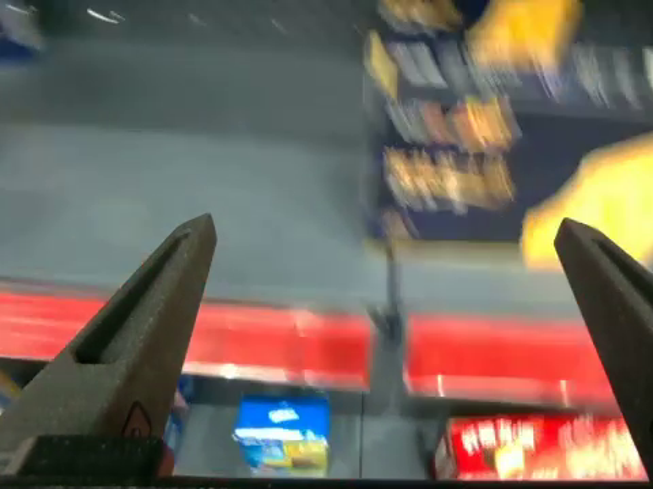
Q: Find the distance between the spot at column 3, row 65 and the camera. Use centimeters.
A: 40.7 centimeters.
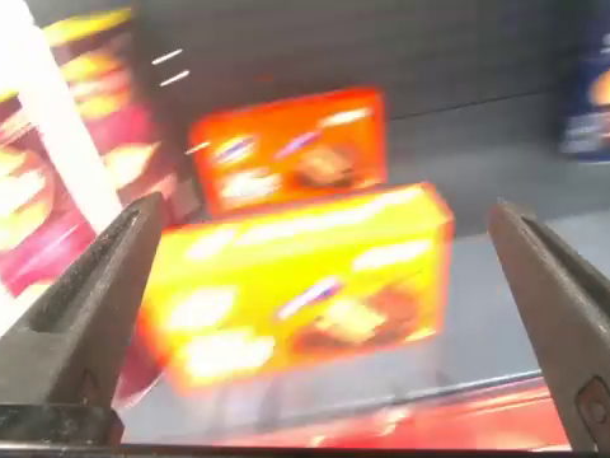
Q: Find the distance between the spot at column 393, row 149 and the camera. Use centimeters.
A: 46.9 centimeters.
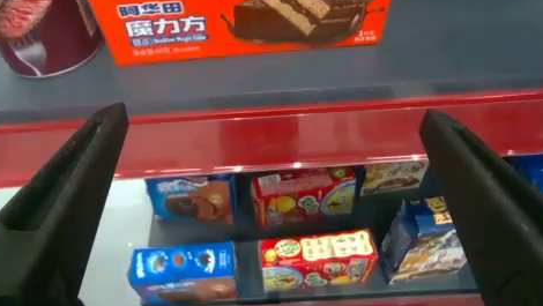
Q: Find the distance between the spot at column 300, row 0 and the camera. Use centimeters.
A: 21.1 centimeters.
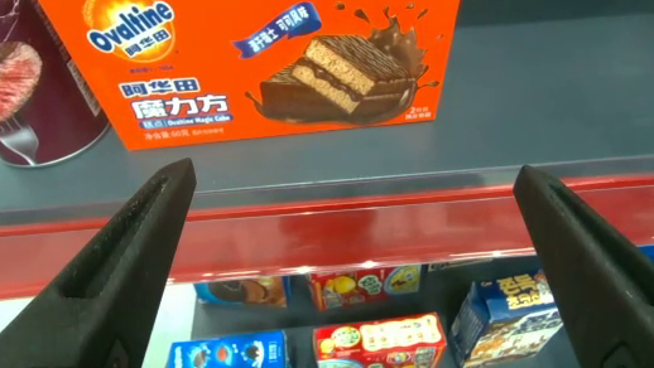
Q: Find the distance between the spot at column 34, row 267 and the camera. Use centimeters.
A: 20.2 centimeters.
